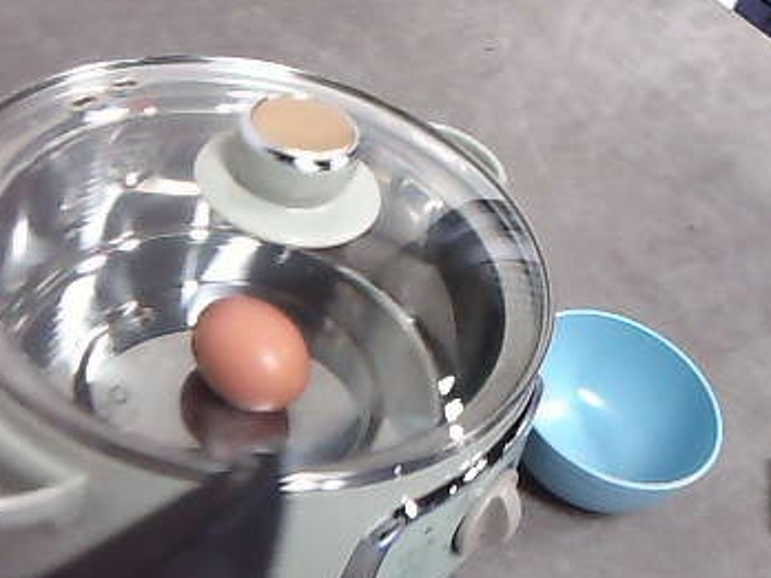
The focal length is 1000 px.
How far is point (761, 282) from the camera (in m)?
0.743
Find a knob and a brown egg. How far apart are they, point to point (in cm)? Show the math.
Knob: pixel (488, 523), depth ≈ 40.2 cm
Brown egg: pixel (247, 346), depth ≈ 42.7 cm
Difference in the image plane ≈ 12.4 cm
Depth difference = 42.7 - 40.2 = 2.5 cm
Straight-line distance = sqrt(difference in the image plane^2 + depth difference^2) = sqrt(12.4^2 + 2.5^2) = 12.6 cm
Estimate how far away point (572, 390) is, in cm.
56.9
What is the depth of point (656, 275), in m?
0.708
